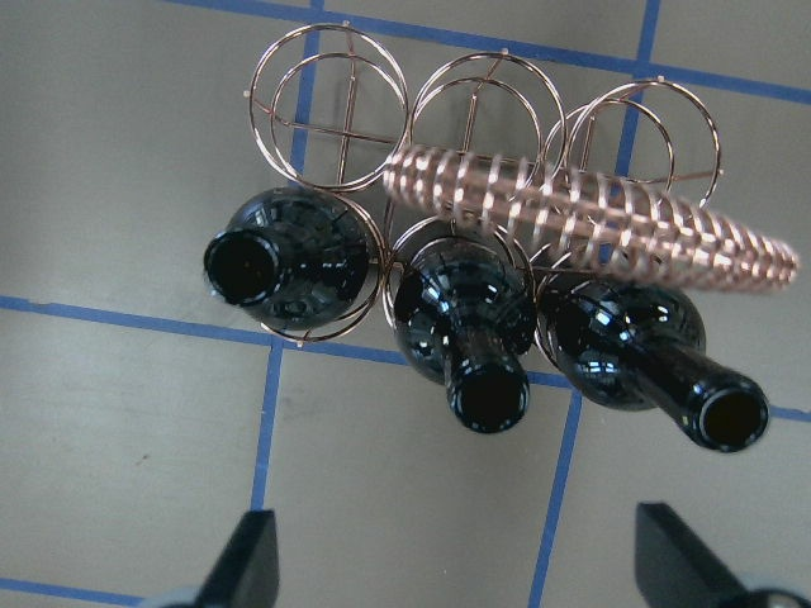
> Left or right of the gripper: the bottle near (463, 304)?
right
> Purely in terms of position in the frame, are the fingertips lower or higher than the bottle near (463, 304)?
lower
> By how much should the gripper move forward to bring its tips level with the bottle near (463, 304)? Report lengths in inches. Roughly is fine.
4 inches
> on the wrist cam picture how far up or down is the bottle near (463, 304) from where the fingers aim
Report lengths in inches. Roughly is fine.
up: 2 inches
